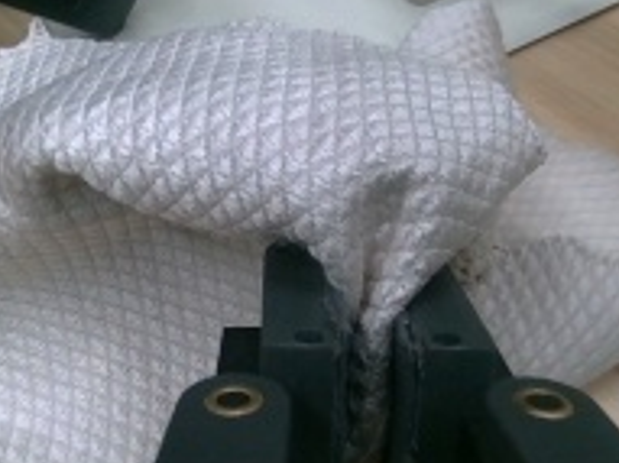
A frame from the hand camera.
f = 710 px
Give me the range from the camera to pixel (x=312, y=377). Around 7.7 cm
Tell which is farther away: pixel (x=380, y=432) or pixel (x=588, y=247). Pixel (x=588, y=247)
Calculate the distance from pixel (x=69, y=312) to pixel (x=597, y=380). Around 8.0 cm
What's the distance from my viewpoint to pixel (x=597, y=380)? Around 10.6 cm
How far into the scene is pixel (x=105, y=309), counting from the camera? Around 10.1 cm
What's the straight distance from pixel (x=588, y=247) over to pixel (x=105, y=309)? Around 8.2 cm
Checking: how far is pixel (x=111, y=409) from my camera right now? Around 10.0 cm
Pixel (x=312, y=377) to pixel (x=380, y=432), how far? Around 1.8 cm
